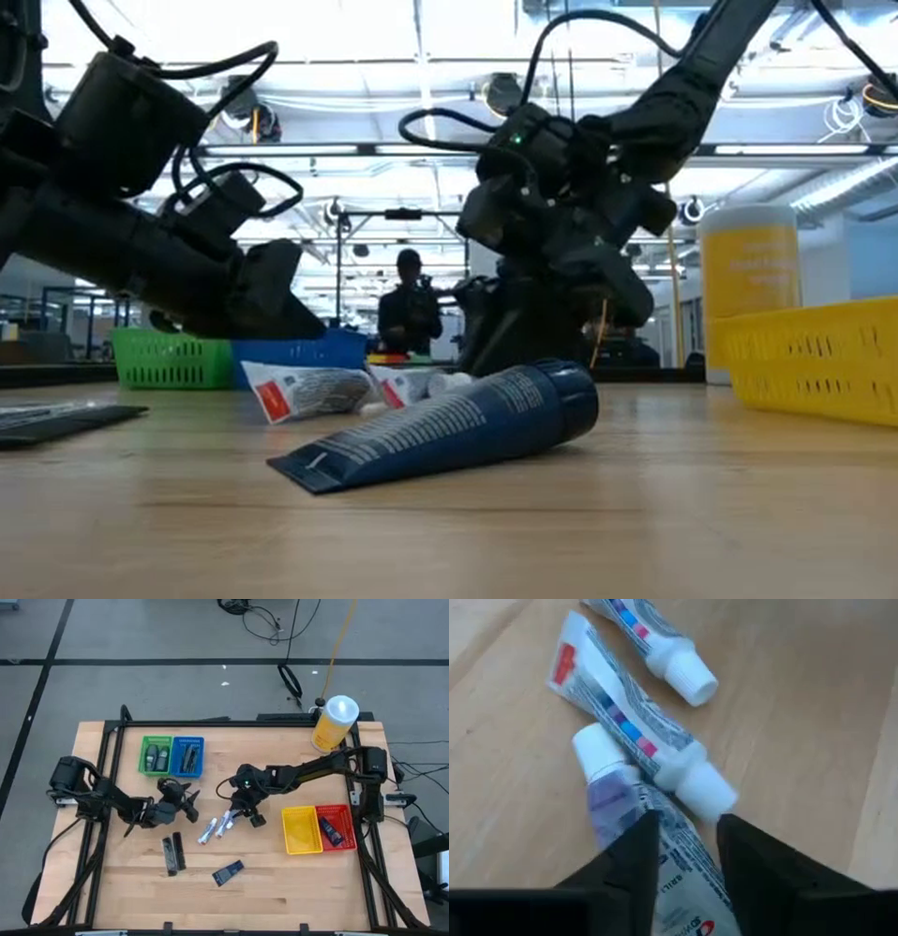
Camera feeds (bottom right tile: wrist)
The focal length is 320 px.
**Question:** What is the depth value of the white cap located at (x=598, y=743)?
**Answer:** Roughly 9.9 centimeters.

**Question:** Answer this for the image: point (x=835, y=730) closer to the camera than point (x=730, y=896)?
**Answer:** No.

**Question:** Depth estimate for point (x=536, y=848), please.
**Answer:** Roughly 10.4 centimeters.

**Question:** Point (x=638, y=907) and point (x=669, y=682): which is further from the camera?
**Answer:** Point (x=669, y=682).

**Question:** what depth is point (x=570, y=683) at
**Answer:** Roughly 10.7 centimeters.

**Question:** Depth of point (x=580, y=633) from the viewer?
**Answer:** Roughly 10.5 centimeters.

**Question:** What's the 3D distance the white cap located at (x=598, y=743) to point (x=580, y=633)?
**Answer:** Roughly 3.9 centimeters.

